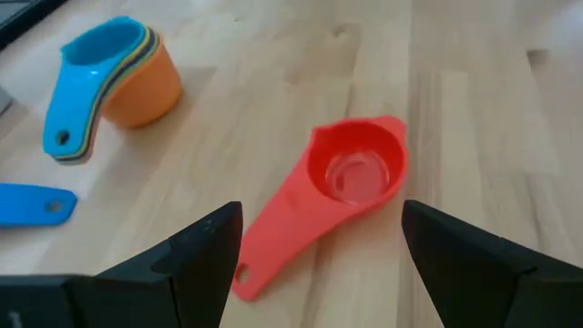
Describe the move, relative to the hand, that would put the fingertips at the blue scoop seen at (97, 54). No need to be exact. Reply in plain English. The arm brings its fingertips to the blue scoop seen at (97, 54) by translating the gripper 17 centimetres left, 6 centimetres up and 16 centimetres forward.
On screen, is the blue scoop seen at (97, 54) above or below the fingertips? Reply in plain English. In the picture, the blue scoop seen at (97, 54) is above the fingertips.
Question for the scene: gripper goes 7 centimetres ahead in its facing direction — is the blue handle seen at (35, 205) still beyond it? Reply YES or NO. YES
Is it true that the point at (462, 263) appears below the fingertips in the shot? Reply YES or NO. YES.
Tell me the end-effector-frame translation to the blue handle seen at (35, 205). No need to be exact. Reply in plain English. The hand-frame displacement from the fingertips to the blue handle seen at (35, 205) is 20 centimetres left, 5 centimetres down and 10 centimetres forward.
